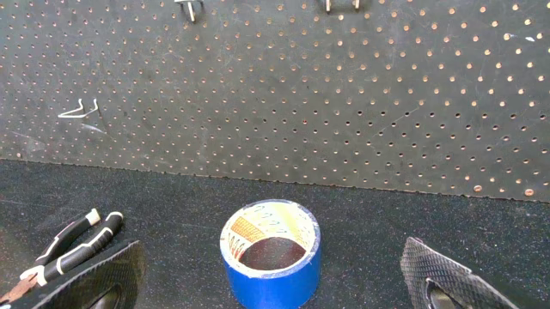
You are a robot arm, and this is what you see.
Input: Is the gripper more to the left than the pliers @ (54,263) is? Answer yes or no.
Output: no
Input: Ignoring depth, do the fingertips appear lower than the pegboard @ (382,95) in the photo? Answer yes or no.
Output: yes
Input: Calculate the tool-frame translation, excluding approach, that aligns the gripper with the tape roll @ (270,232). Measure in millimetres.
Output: left 7mm / down 138mm
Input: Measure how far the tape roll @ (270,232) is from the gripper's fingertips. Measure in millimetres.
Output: 206mm
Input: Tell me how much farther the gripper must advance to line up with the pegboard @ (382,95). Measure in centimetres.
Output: 23.7cm
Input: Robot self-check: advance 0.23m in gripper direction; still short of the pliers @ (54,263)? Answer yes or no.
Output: no
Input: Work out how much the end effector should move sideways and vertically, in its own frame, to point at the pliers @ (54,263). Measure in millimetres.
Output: left 235mm / down 165mm
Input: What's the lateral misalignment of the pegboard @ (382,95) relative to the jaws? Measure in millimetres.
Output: right 117mm
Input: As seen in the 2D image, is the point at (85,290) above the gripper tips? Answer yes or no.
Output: no
